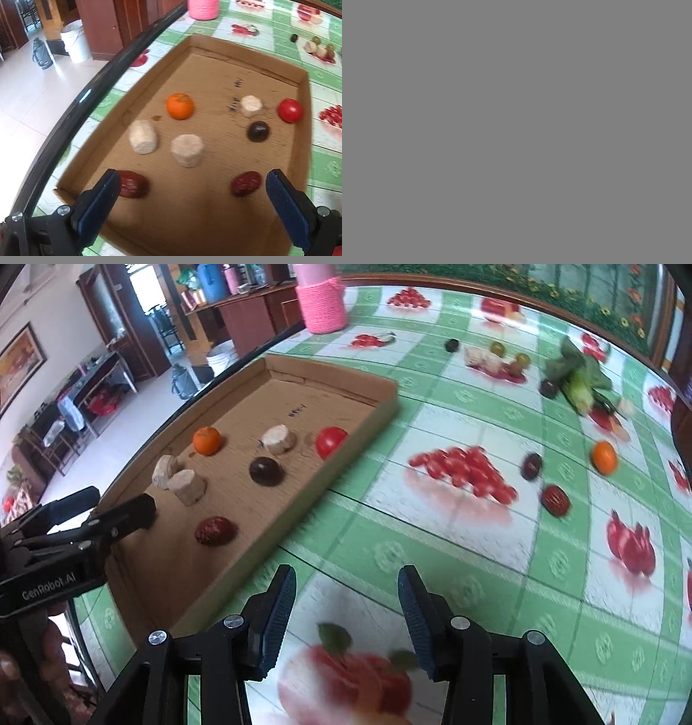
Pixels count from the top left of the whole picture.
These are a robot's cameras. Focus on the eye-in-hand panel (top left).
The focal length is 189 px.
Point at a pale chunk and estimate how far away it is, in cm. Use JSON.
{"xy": [187, 151], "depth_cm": 17.6}
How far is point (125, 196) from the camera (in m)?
0.155
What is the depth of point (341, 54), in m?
0.367
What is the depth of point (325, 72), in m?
0.315
